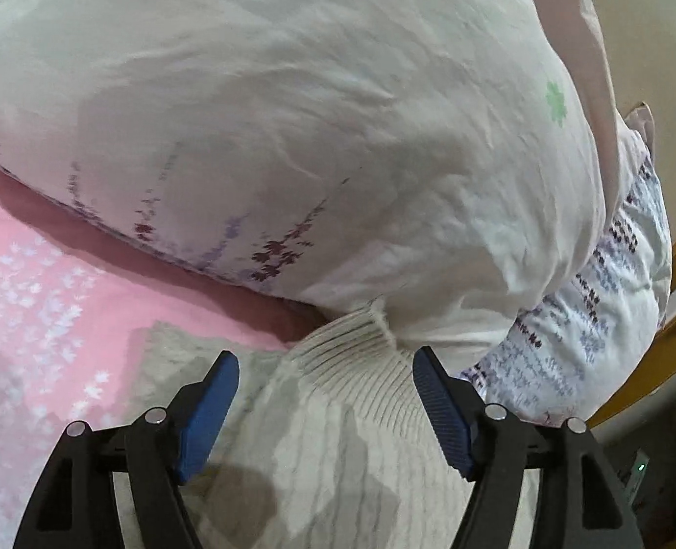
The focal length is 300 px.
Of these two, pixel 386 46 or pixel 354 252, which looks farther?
pixel 354 252

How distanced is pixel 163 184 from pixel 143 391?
0.273 feet

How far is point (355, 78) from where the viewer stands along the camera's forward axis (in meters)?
0.081

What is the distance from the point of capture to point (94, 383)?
0.323ft

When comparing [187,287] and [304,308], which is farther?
[304,308]

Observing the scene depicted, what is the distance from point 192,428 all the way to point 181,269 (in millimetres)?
118

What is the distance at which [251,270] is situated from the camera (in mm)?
149

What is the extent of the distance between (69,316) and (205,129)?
0.372 ft

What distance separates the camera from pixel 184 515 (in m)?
0.040

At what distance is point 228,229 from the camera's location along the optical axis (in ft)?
0.399

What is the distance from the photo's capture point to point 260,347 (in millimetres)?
169

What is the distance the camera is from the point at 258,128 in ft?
0.291

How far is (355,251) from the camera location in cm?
13.0

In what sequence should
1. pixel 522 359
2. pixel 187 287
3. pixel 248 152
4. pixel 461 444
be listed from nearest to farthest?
pixel 461 444
pixel 248 152
pixel 187 287
pixel 522 359

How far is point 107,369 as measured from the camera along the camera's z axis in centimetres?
10.7

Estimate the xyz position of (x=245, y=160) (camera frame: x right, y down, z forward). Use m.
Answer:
(-0.032, -0.040, 0.097)

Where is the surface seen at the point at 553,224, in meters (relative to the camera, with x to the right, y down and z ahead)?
(0.117, -0.027, 0.132)

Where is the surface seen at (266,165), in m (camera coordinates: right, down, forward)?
(-0.025, -0.038, 0.099)

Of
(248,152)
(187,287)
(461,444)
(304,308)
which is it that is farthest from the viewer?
(304,308)

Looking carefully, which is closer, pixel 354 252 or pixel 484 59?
pixel 484 59

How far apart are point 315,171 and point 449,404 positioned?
0.287 ft

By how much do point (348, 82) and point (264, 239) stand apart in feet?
0.242

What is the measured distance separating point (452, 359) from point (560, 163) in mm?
153
